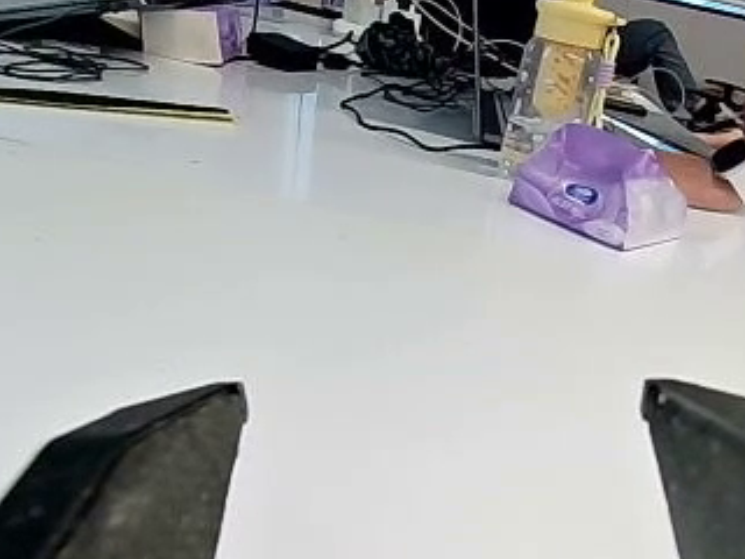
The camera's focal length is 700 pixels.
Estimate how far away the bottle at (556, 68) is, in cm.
62.1
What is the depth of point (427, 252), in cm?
41.8
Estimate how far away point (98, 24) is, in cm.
73.7
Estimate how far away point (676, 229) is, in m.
0.556
